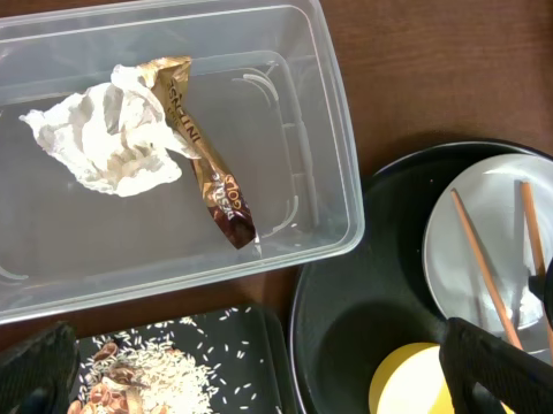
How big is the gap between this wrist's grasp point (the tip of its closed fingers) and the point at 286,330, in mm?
263

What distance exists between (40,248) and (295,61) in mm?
276

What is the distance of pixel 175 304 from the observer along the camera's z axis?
1.097 feet

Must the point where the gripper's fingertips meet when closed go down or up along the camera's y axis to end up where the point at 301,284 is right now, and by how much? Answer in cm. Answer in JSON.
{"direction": "down", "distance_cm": 3.5}

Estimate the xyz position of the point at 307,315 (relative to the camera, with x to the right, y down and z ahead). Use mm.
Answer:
(28, 100, 346)

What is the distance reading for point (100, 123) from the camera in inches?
11.53

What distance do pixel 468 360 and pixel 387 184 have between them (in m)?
0.289

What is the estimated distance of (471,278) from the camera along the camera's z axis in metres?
0.367

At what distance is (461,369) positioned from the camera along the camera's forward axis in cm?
8.8

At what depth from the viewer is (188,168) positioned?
339 millimetres

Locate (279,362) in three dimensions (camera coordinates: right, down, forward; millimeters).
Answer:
(2, 142, 339)

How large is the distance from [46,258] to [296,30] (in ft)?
0.933

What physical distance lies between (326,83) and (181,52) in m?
0.134

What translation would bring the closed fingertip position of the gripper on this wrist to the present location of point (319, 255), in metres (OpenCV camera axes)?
(0.033, -0.002, 0.153)

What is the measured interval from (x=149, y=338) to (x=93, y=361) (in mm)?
50

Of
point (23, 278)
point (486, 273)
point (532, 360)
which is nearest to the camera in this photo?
point (532, 360)

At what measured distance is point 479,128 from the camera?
1.253ft

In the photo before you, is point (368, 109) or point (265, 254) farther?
point (368, 109)

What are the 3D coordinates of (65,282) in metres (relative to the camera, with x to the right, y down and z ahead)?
(-0.185, 0.066, 0.318)

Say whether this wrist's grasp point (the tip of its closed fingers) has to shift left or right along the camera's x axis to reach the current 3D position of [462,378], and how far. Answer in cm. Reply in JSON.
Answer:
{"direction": "right", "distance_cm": 4.8}

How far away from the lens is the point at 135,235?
0.330 m

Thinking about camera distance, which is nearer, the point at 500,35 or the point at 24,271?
the point at 24,271

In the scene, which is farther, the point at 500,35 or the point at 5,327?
the point at 500,35

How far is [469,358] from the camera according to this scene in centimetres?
8.5

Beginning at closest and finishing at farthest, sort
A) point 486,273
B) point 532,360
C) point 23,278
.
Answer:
point 532,360, point 23,278, point 486,273

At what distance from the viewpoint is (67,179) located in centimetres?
32.5

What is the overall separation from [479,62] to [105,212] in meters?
0.395
